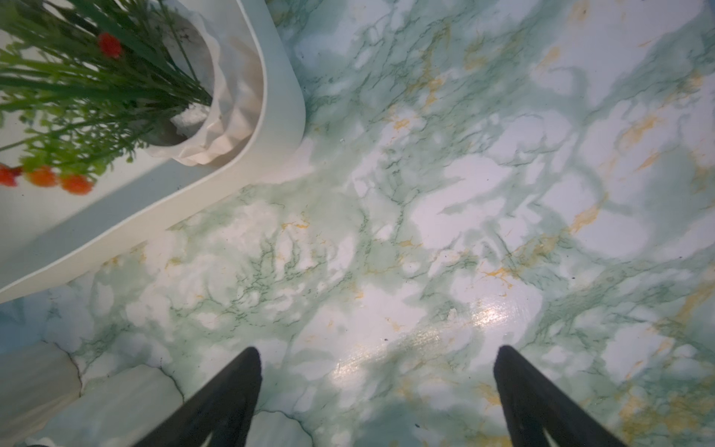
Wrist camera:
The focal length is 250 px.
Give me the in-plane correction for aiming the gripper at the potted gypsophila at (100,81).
114 millimeters left, 89 millimeters up.
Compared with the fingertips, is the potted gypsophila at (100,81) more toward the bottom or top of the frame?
Top.
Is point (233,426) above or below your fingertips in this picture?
Below.
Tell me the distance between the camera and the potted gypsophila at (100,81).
Approximately 105 millimeters.
